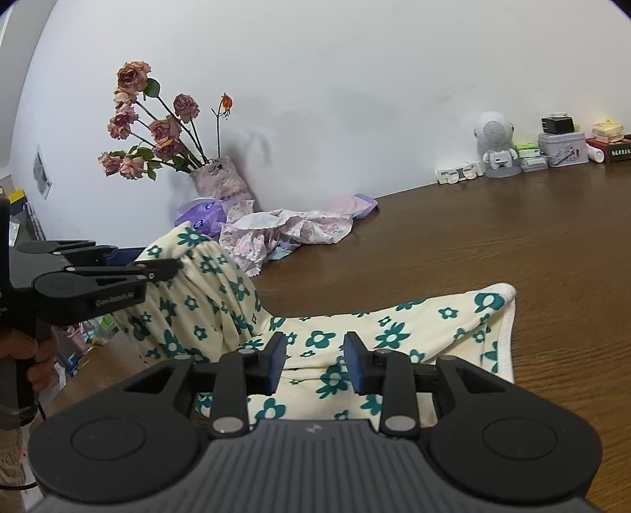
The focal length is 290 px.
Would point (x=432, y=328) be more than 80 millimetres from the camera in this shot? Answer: yes
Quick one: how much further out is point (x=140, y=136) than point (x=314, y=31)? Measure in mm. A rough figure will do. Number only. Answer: 287
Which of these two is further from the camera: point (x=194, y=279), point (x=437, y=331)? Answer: point (x=194, y=279)
